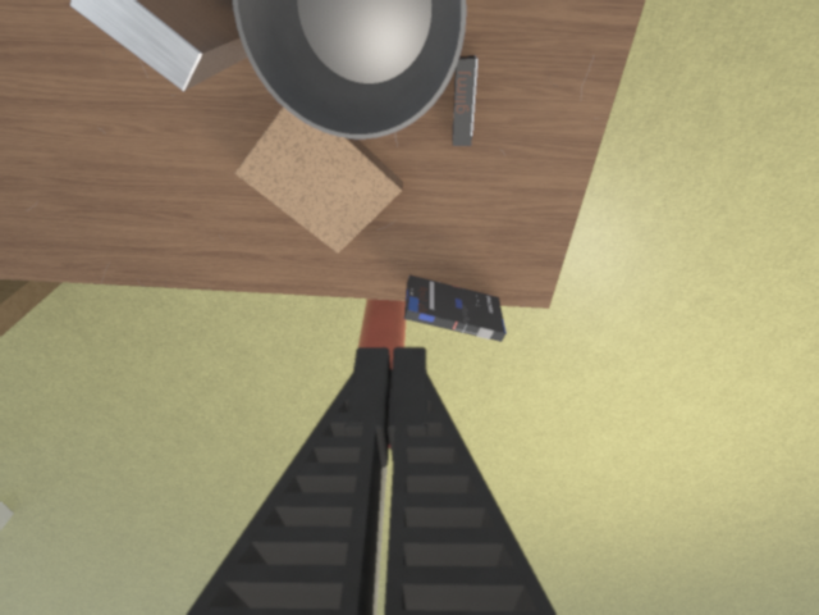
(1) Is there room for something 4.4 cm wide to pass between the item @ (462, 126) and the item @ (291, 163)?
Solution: yes
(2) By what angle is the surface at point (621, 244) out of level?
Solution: roughly 0 degrees
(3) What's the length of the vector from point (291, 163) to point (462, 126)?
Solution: roughly 16.0 cm
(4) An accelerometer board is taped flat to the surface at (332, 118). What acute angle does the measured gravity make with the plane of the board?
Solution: roughly 4 degrees
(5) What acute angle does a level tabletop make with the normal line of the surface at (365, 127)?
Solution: roughly 3 degrees
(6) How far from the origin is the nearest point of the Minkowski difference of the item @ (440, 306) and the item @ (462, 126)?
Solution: roughly 15.8 cm
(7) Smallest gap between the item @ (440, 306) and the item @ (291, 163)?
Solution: roughly 8.2 cm
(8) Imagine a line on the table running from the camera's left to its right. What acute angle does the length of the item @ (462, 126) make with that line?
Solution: roughly 89 degrees
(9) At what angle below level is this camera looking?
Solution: roughly 51 degrees
